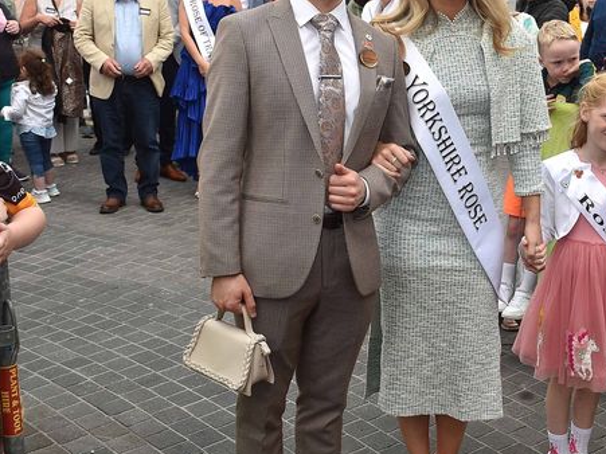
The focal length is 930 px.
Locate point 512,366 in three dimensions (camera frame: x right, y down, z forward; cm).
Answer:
(109, 72, 476)

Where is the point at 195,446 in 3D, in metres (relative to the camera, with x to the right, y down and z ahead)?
(-0.44, 0.91, 3.97)

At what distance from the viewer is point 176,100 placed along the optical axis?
879cm

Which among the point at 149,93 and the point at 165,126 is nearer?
the point at 149,93

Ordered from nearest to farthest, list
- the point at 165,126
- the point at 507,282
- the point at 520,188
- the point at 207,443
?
the point at 520,188 < the point at 207,443 < the point at 507,282 < the point at 165,126

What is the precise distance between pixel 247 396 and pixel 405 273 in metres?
0.67

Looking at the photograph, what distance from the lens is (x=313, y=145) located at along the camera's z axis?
2.73m

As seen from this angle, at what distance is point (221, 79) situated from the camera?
2691 millimetres

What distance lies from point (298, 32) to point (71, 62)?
6.60 meters

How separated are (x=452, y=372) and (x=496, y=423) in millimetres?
1063

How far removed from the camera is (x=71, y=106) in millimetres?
8947

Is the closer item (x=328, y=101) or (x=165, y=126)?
(x=328, y=101)

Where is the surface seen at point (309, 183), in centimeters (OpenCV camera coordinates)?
(2, -13, 275)

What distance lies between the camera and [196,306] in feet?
18.5

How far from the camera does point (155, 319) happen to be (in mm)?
5459

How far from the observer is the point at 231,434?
4.10 meters

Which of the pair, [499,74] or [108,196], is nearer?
[499,74]

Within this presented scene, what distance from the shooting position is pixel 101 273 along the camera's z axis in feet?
20.9

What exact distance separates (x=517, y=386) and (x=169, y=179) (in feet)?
18.0

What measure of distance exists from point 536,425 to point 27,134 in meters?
5.69

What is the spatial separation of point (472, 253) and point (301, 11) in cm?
101

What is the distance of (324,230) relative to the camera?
9.34 feet

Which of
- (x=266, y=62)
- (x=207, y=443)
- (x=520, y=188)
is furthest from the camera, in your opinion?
(x=207, y=443)
